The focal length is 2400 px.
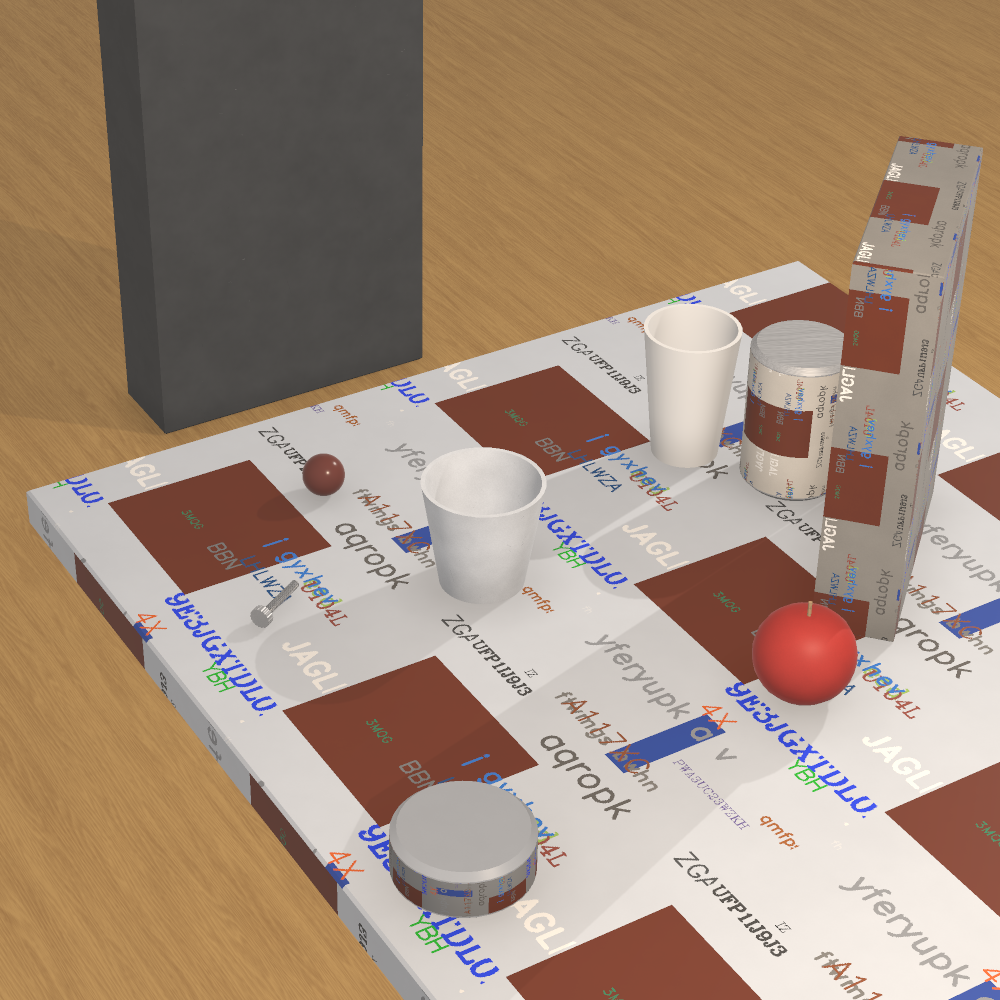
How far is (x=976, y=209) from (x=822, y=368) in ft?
7.223

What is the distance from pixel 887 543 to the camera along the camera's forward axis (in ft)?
5.007

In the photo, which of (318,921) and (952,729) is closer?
(952,729)

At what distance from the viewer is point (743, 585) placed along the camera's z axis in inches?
63.63

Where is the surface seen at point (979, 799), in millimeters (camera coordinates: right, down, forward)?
(288, 180, 1440)

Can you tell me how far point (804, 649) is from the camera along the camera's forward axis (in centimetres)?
147.4

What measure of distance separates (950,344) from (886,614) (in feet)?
0.618

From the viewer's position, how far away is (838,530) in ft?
5.025

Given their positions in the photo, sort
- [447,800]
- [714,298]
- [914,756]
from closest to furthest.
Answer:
1. [447,800]
2. [914,756]
3. [714,298]

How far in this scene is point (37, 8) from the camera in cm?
433.3

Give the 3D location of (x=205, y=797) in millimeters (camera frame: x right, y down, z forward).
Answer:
(-317, 320, 2575)

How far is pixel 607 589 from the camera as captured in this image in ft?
5.280

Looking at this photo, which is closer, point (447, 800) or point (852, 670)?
point (447, 800)

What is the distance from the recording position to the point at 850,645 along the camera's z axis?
1487 millimetres

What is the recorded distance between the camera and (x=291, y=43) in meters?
2.967

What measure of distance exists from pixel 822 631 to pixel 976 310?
6.870 feet

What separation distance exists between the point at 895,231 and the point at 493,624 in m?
0.366

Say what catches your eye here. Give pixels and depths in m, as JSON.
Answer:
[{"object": "can", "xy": [791, 409], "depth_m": 1.655}, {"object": "cup", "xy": [482, 542], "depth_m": 1.554}]
